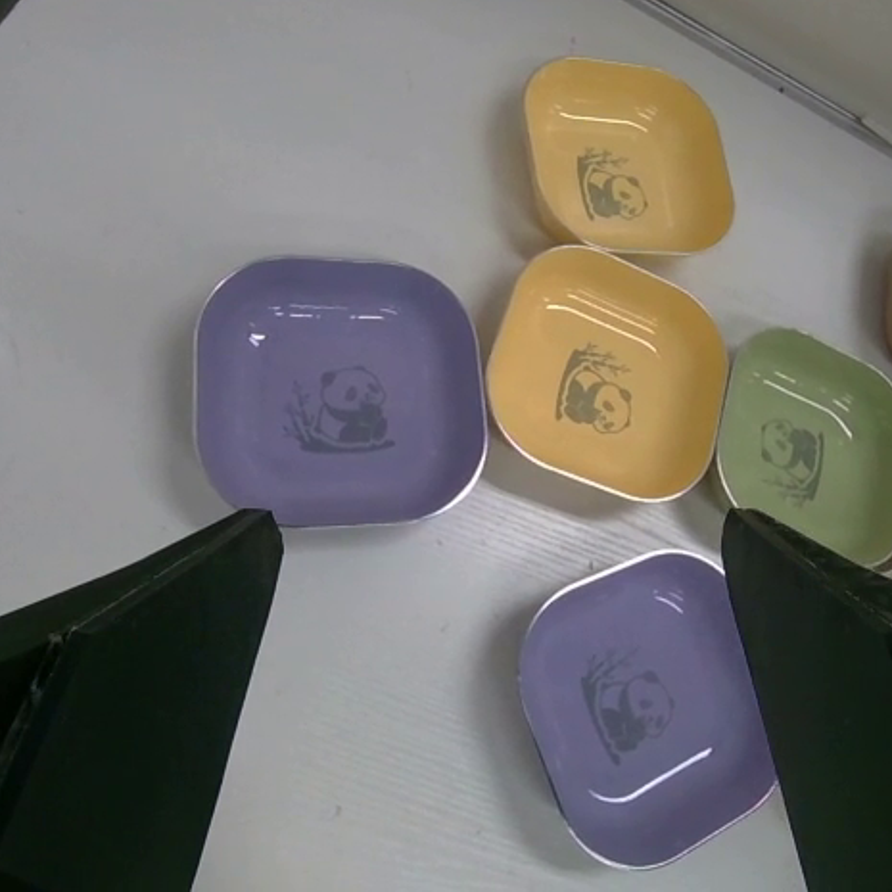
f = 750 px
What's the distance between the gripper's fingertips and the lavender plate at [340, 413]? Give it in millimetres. 275 millimetres
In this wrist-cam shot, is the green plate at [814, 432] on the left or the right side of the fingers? right
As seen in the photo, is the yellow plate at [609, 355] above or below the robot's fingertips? above
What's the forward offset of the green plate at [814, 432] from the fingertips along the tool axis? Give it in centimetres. 24.3 centimetres
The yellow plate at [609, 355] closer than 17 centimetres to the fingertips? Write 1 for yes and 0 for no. 0
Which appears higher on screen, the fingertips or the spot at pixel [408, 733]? the fingertips
